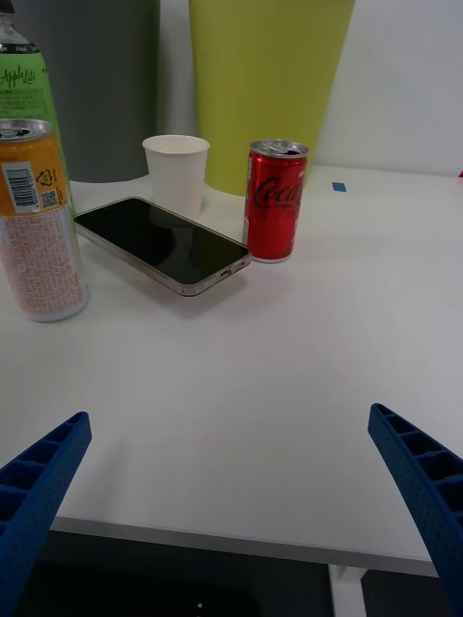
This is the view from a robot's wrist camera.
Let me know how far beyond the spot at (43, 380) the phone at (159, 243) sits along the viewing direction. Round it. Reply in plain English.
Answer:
Something like 8 cm.
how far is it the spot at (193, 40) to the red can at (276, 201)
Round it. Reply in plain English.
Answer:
Approximately 26 cm.
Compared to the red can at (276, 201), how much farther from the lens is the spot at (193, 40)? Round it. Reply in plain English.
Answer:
11 cm, approximately.
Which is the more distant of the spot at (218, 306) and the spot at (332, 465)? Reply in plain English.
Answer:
The spot at (218, 306), by depth.
